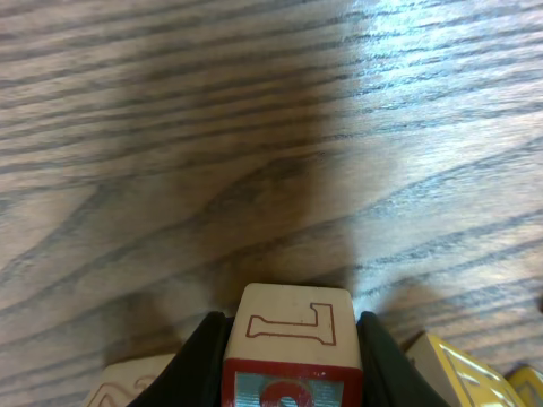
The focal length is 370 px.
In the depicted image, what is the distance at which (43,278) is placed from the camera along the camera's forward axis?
114 mm

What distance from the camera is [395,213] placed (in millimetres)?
97

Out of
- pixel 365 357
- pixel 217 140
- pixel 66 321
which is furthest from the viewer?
pixel 66 321

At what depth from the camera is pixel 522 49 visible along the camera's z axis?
8.3 centimetres

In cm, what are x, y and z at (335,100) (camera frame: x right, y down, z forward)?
(1.6, -2.5, 9.0)

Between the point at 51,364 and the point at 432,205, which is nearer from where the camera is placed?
the point at 432,205

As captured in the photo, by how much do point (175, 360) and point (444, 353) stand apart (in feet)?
0.246

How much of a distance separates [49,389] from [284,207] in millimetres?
106

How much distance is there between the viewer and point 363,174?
0.312ft

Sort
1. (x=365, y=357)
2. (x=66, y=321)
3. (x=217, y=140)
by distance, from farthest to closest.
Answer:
1. (x=66, y=321)
2. (x=217, y=140)
3. (x=365, y=357)

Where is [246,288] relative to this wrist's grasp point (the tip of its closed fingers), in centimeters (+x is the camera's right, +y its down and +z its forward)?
(-0.8, -1.1, 0.4)

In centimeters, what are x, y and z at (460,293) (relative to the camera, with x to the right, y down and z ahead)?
(5.4, 2.6, 10.3)

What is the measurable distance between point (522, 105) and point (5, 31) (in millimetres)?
128

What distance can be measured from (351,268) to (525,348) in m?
0.059

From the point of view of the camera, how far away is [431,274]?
10.2 centimetres

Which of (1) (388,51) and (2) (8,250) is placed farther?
(2) (8,250)

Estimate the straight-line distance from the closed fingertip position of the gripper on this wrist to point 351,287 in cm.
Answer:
2.6

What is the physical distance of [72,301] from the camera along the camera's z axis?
0.115 meters

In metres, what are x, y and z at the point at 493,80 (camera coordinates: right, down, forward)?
(0.053, -0.029, 0.085)

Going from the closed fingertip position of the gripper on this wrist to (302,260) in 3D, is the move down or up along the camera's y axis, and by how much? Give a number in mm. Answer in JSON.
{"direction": "up", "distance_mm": 18}

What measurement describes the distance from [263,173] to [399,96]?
0.039 m

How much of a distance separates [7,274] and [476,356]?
146 millimetres

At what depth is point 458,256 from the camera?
10.0 centimetres

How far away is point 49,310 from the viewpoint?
0.117 meters

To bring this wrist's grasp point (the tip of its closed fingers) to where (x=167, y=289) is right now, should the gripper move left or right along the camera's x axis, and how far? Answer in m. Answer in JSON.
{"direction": "left", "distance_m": 0.033}

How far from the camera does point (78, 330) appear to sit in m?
0.119

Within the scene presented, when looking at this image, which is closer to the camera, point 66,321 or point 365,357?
point 365,357
